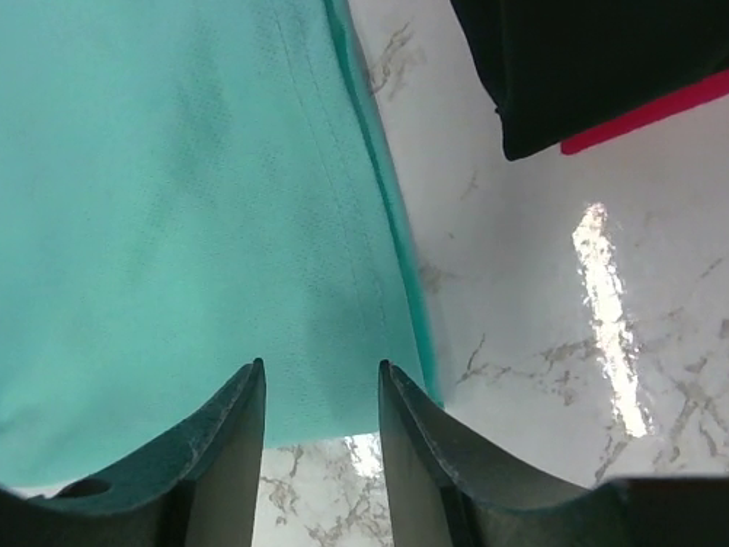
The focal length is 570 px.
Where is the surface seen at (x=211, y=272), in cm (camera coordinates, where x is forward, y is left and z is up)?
(18.1, 4.9, 0.0)

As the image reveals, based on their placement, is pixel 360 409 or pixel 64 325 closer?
pixel 360 409

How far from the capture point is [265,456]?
0.189 metres

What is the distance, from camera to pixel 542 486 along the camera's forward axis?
0.072 meters

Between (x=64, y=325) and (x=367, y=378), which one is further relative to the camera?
(x=64, y=325)

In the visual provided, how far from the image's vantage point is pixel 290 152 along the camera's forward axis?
0.167 metres

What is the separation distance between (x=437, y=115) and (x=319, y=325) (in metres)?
0.070

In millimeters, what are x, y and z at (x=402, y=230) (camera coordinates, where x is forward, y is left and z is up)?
(163, -10, 12)

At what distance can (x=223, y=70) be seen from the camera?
16.8 cm

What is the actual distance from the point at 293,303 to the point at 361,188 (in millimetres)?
41

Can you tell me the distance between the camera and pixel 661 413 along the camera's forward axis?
15.5 centimetres

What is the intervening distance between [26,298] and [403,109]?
15.4 centimetres

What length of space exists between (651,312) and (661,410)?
0.090 ft

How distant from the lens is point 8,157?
0.194 metres

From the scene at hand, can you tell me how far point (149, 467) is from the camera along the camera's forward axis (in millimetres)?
80

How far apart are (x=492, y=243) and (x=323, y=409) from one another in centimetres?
7.3

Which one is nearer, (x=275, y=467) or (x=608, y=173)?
(x=608, y=173)

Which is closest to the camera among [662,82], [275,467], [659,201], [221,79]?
[662,82]

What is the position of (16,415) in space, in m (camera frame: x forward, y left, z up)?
(0.216, 0.140, -0.057)

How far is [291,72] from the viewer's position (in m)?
0.163

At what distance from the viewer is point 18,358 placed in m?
0.210

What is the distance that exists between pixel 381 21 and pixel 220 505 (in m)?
0.127

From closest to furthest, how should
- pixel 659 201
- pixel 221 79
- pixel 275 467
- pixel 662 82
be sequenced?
pixel 662 82 < pixel 659 201 < pixel 221 79 < pixel 275 467
